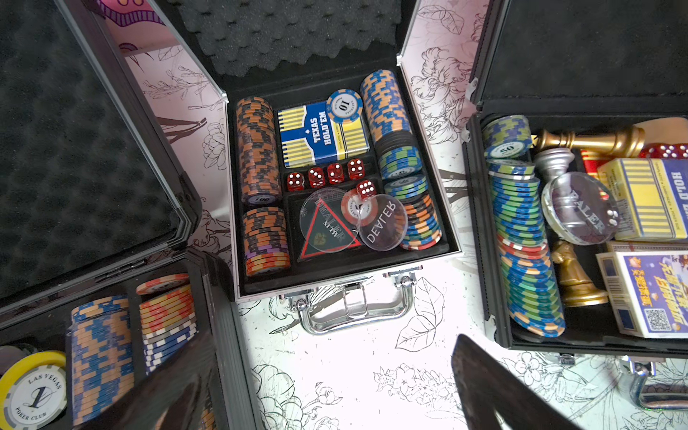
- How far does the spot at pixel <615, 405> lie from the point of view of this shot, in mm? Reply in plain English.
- Close to 201 millimeters.
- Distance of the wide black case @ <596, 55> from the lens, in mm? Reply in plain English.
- Around 220 millimeters.
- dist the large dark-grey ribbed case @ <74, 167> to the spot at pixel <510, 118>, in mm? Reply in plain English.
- ~379 millimeters
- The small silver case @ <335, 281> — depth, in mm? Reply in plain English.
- 207 millimeters from the camera.
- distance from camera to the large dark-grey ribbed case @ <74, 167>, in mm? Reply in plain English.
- Depth: 191 millimeters.
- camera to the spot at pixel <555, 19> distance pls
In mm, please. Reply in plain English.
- Looks like 206 millimeters.
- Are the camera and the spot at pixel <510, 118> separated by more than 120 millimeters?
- yes
